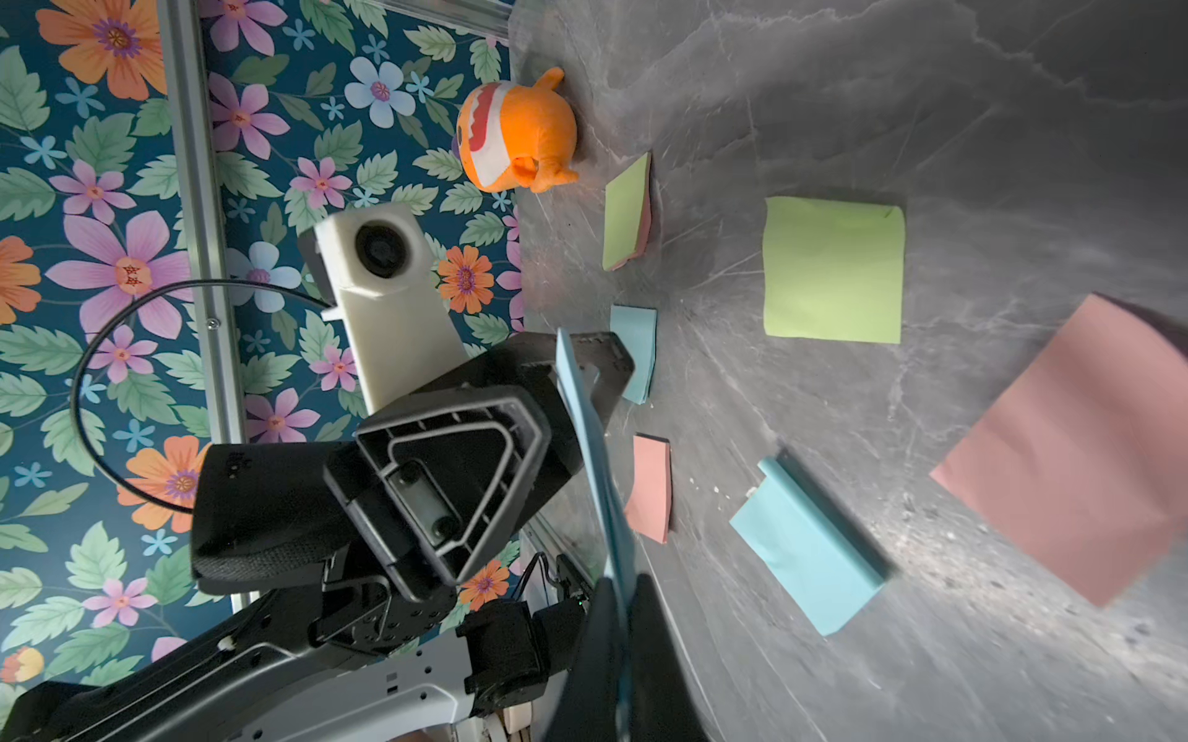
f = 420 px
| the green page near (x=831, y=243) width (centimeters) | 7.1 |
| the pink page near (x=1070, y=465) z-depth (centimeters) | 13.7 |
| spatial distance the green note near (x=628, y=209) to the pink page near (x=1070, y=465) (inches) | 11.9 |
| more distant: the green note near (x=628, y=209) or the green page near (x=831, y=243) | green note |
